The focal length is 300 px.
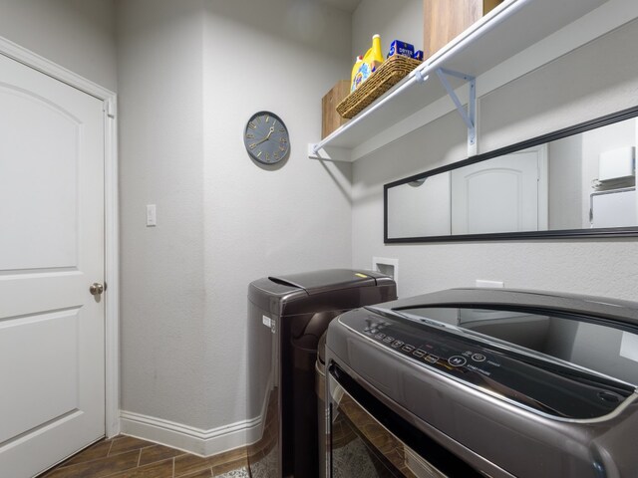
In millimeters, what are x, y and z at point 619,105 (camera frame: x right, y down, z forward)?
(813, -363, 817)

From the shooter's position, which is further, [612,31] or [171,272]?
[171,272]

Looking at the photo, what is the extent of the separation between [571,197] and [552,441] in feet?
2.90

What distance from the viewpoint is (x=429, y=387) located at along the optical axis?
0.41 metres

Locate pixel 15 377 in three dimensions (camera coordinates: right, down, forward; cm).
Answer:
(-148, 68, 147)

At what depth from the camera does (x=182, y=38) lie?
176cm

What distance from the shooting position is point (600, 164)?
85 cm

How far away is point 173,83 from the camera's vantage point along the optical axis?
179 centimetres

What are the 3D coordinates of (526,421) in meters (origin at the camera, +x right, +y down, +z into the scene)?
(0.21, 0.19, 0.31)

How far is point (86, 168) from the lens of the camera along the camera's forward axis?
70.0 inches

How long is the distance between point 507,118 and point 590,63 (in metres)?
0.26

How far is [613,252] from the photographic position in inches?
32.5

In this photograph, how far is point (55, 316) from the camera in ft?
5.41

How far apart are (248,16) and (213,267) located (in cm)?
153

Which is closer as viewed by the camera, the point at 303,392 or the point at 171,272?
the point at 303,392

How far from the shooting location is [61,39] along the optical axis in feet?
5.45

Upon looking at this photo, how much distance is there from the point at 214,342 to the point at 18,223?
114 centimetres

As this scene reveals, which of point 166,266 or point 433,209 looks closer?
point 433,209

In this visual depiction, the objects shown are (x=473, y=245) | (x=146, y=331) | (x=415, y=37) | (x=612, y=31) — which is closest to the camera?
(x=612, y=31)

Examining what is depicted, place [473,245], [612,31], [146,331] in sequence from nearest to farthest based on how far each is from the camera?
[612,31] → [473,245] → [146,331]

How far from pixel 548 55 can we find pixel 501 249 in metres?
0.65

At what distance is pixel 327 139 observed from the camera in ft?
5.95

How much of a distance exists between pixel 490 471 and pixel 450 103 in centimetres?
135
